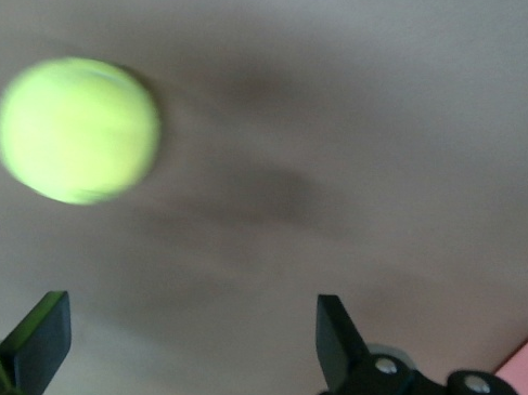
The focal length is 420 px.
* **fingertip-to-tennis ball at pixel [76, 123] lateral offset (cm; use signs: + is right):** -6
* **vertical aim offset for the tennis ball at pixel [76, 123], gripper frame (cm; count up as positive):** 7
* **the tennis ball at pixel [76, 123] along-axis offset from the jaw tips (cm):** 5
